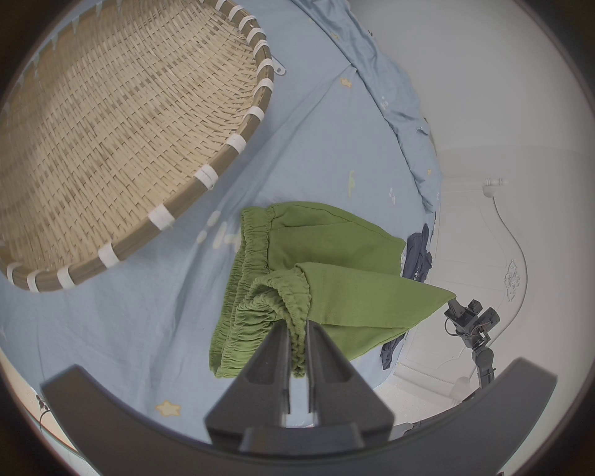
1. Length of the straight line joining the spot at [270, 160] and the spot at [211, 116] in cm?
7.8 centimeters
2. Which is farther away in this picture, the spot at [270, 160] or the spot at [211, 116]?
the spot at [270, 160]
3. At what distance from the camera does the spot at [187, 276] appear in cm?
12.9 centimeters
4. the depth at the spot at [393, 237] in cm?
38.9 centimeters
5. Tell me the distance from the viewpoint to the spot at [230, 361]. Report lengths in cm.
12.2 centimeters
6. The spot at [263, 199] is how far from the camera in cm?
17.3 centimeters
